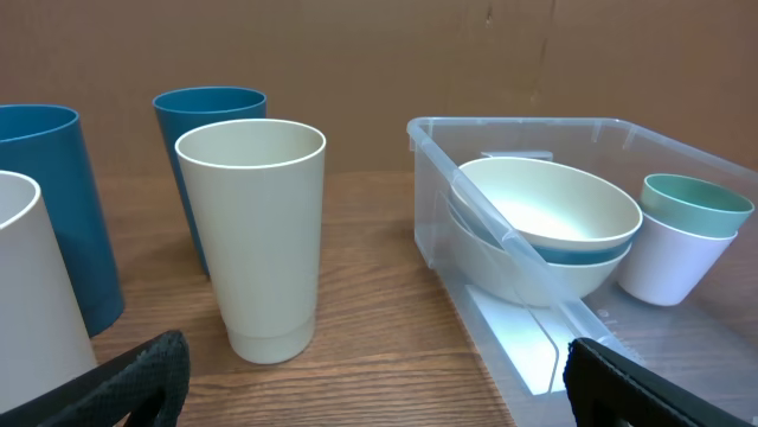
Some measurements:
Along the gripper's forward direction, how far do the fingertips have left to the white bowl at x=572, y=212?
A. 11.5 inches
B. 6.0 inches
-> A
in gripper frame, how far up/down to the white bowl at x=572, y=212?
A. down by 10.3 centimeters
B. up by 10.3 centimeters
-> A
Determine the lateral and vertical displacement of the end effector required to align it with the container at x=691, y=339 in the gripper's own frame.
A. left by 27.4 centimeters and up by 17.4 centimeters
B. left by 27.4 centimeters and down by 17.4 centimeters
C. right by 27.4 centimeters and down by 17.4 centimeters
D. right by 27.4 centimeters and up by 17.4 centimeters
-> C
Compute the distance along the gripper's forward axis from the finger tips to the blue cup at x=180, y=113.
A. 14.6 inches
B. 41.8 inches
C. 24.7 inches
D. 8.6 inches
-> D
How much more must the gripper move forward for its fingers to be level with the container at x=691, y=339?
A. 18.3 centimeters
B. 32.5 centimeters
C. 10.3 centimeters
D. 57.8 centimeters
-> A
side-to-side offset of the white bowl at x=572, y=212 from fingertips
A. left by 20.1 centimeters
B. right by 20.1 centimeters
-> B
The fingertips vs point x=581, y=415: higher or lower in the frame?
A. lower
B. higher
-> B
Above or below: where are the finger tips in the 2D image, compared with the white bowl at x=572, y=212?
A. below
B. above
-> A
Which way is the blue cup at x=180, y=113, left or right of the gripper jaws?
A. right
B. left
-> B
